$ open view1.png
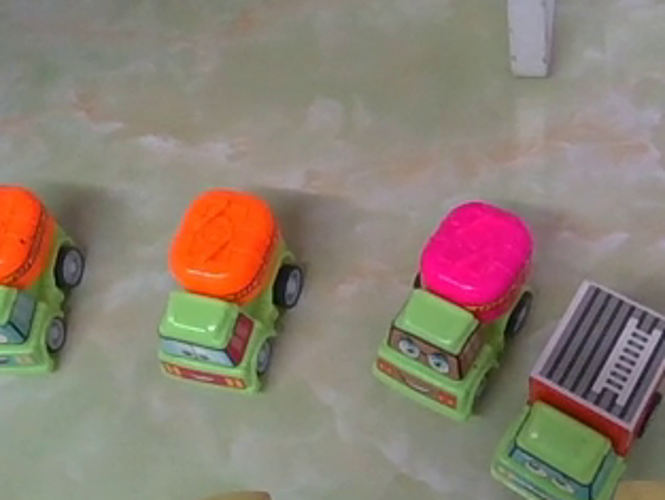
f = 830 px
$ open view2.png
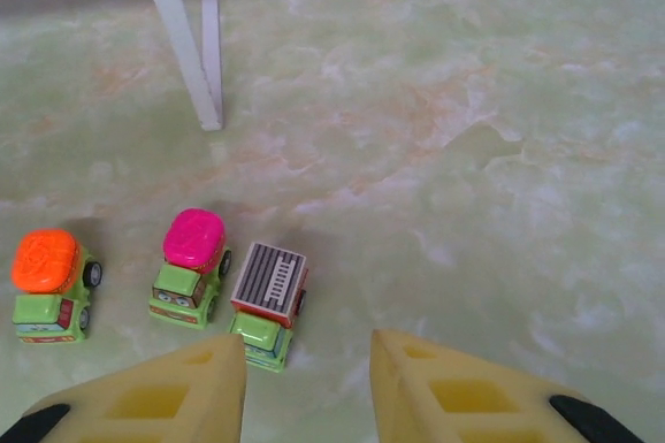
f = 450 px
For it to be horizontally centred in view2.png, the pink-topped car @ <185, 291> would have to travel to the right.
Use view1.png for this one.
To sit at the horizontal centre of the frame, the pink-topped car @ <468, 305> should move left.
